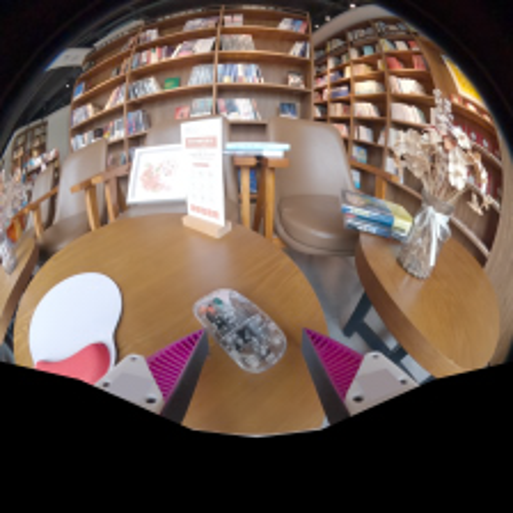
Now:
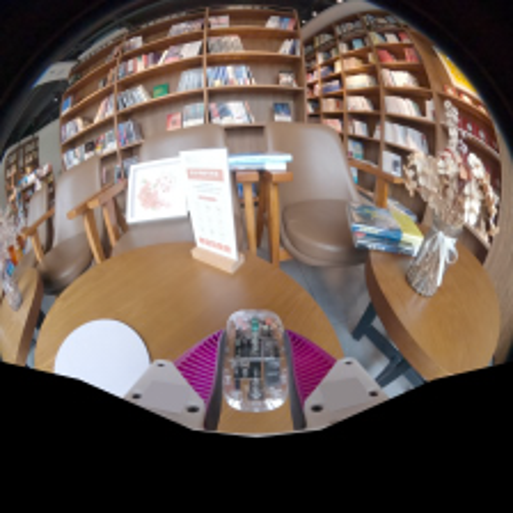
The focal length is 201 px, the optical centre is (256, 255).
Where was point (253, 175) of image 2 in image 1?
[250, 159]
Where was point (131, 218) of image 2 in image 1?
[132, 198]
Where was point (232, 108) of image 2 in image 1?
[239, 105]
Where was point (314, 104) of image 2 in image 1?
[322, 108]
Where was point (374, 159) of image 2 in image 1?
[377, 164]
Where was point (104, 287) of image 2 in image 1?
[95, 248]
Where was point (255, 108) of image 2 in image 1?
[262, 107]
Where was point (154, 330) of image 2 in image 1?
[133, 282]
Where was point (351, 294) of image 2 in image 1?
[345, 292]
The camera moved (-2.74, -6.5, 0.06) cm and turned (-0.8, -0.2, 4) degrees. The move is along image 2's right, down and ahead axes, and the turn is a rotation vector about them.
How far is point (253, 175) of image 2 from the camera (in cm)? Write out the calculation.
Same point in image 1: (250, 159)
Lens distortion: too large to triangulate
Depth ≈ 59.9 cm
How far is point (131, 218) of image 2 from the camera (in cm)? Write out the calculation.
Same point in image 1: (132, 198)
Lens distortion: too large to triangulate
Depth ≈ 77.6 cm
